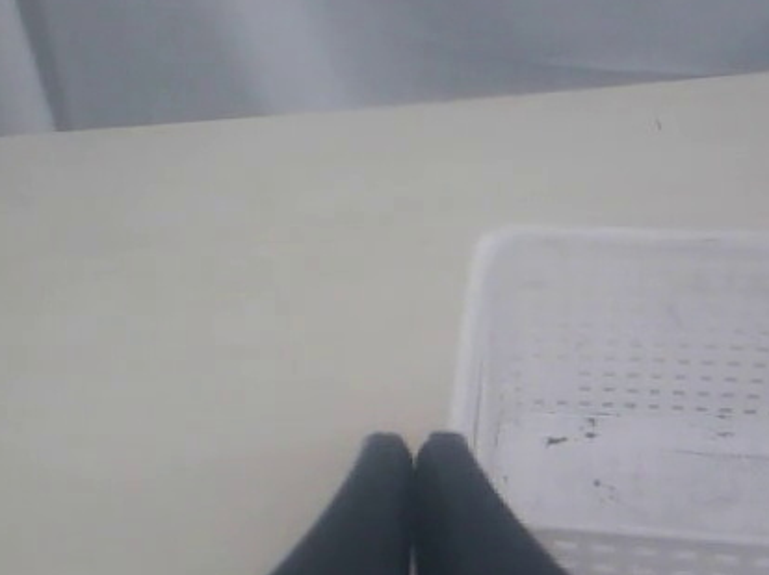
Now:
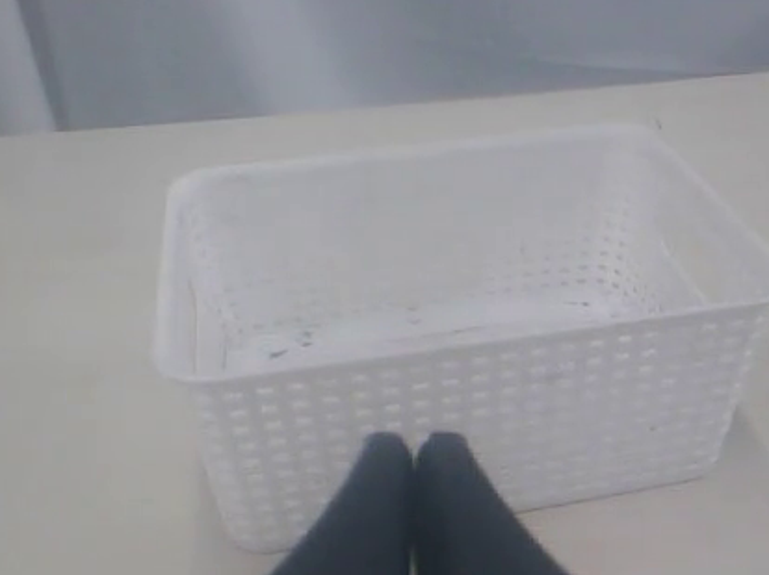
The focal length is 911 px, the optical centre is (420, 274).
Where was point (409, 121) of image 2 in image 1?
[410, 120]
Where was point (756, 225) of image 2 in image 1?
[757, 224]
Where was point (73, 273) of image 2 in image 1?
[76, 274]
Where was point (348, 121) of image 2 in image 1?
[349, 120]
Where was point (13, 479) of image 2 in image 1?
[20, 480]
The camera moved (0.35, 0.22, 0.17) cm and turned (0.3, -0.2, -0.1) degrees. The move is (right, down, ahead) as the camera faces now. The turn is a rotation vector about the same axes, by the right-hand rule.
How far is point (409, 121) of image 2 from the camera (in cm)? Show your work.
In image 1: (410, 120)
Lens distortion: small
Without the rotation = (410, 120) rotated by (-0.3, 0.2, 0.1) degrees = (413, 125)
Shift in x = 413 - 409 = 4 px, too small to triangulate
Depth ≈ 66.9 cm
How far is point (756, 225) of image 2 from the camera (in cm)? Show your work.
In image 1: (757, 224)
Lens distortion: small
Without the rotation = (757, 224) rotated by (-0.3, 0.2, 0.1) degrees = (761, 229)
Shift in x = 761 - 756 = 5 px, too small to triangulate
Depth ≈ 52.0 cm
